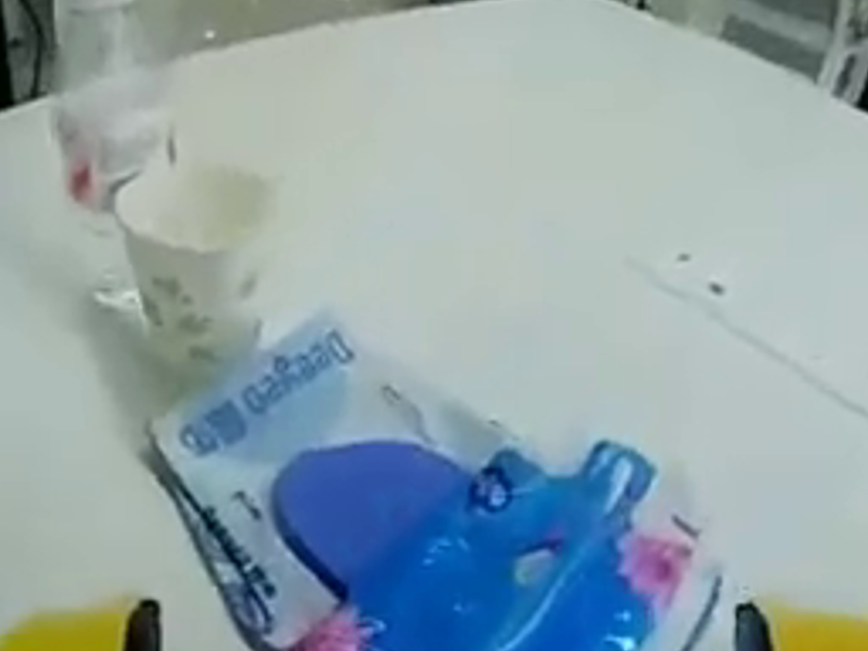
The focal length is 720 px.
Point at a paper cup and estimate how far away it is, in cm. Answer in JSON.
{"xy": [188, 215], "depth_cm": 29.0}
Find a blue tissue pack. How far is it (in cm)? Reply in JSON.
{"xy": [476, 605], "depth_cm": 21.6}
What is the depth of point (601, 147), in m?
0.579
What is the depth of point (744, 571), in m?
0.277
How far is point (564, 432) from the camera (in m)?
0.331
